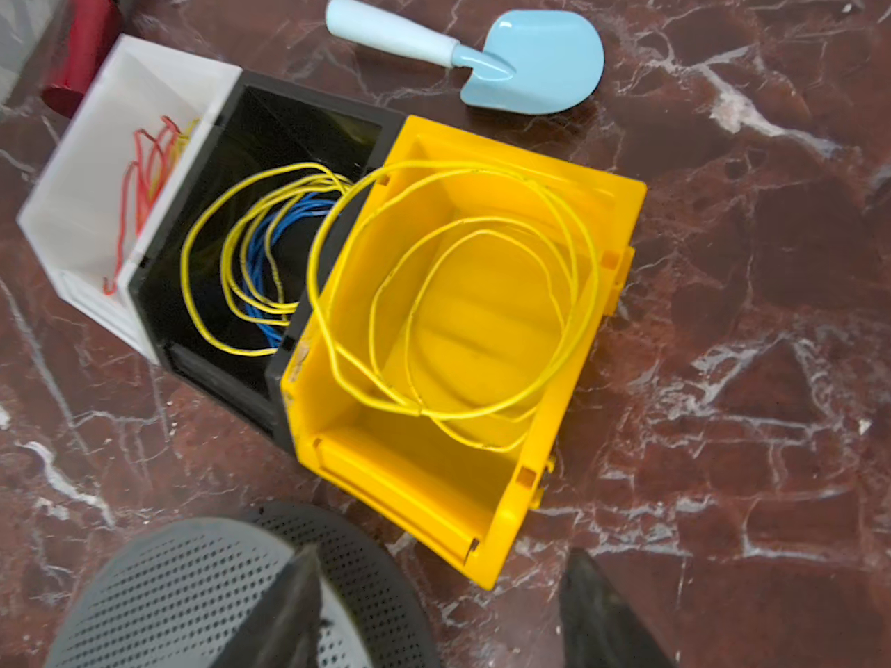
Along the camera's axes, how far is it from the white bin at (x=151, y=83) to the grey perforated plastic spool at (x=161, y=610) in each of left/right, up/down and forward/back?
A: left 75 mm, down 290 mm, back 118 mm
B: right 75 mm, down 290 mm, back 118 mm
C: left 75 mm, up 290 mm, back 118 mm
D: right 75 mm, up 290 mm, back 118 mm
B
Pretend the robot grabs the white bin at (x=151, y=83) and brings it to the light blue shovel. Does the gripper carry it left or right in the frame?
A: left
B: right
B
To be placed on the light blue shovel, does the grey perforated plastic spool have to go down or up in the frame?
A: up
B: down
A
